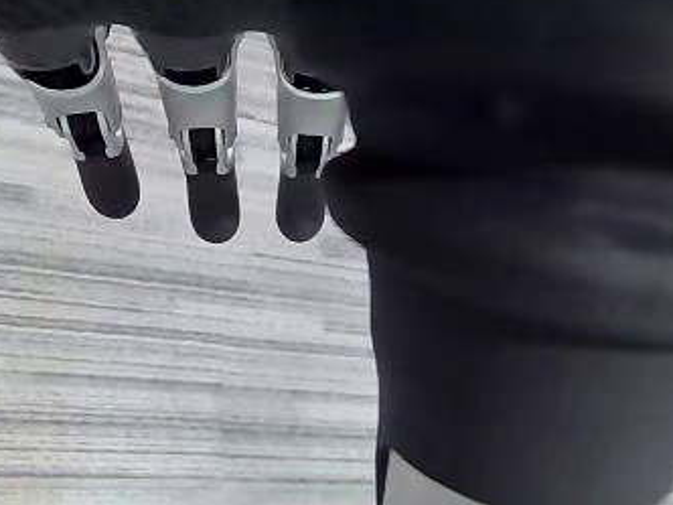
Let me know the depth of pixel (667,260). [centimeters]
Its depth is about 5.1 centimeters.
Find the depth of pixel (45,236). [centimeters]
Roughly 57.9 centimeters.
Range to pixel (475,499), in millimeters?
Its depth is about 65 millimeters.
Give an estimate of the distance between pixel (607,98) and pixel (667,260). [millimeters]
Looks like 14 millimeters.
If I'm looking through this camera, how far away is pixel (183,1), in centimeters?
Approximately 8.1 centimeters.
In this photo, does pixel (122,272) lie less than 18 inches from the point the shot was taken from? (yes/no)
no
